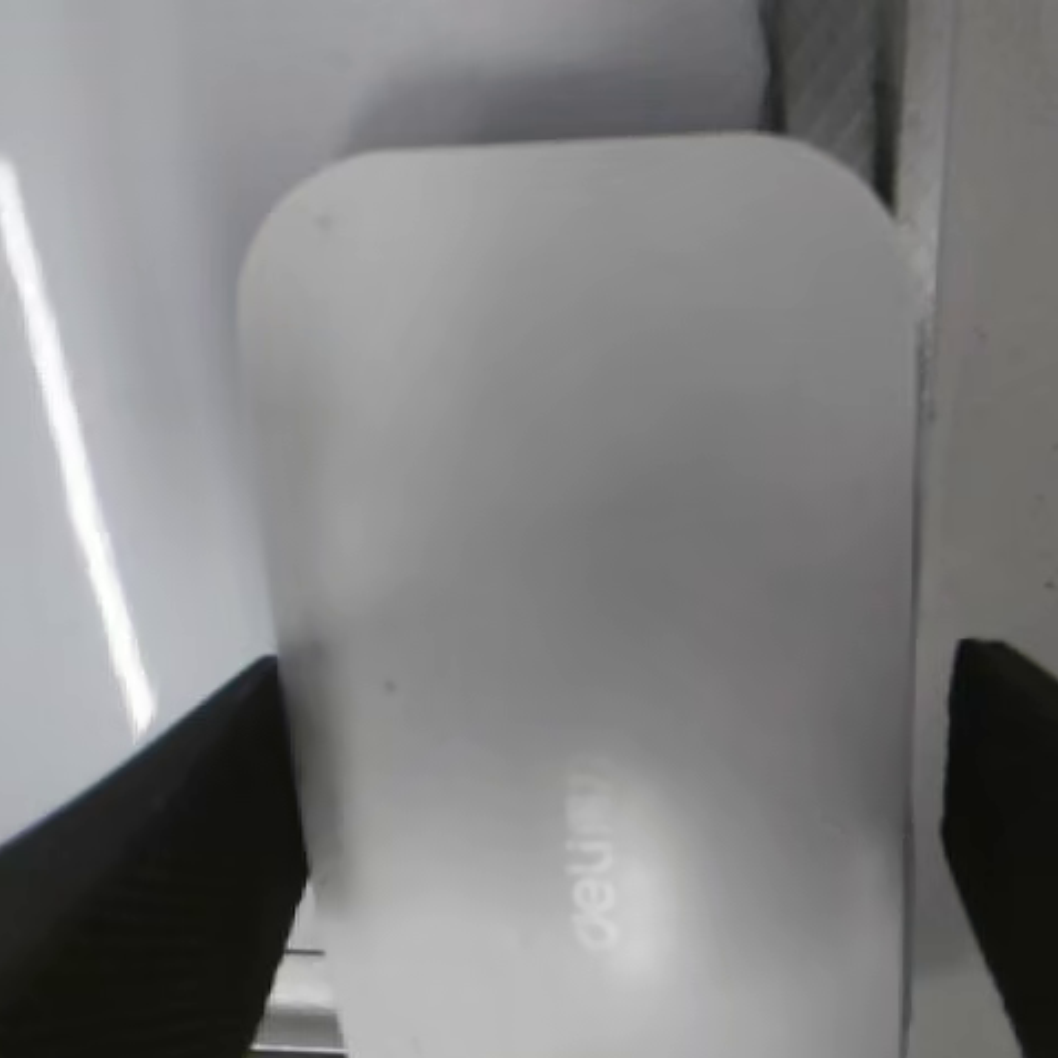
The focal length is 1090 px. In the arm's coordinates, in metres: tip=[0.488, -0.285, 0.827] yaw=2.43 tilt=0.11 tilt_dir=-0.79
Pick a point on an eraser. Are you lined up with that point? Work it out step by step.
Eraser: at (591, 602)
Spot straight below the gripper: (626, 720)
Error right in the picture ≈ -0.003 m
Error up in the picture ≈ 0.020 m
Picture right, in the arm's axes = (cos(yaw), sin(yaw)) = (cos(2.43), sin(2.43)) = (-0.757, 0.653)
Picture up, in the arm's axes = (-sin(yaw), cos(yaw)) = (-0.653, -0.757)
Move = error right · picture right + error up · picture up = -0.003 · (-0.757, 0.653) + 0.020 · (-0.653, -0.757) = (-0.011, -0.017) m
New position = tip + move = (0.488, -0.285) + (-0.011, -0.017) = (0.477, -0.302) m
Distance to move = √((-0.011)² + (-0.017)²) = 0.02025 m
Lined up (within 0.02 m)? 0.02025 ≥ 0.02, so no
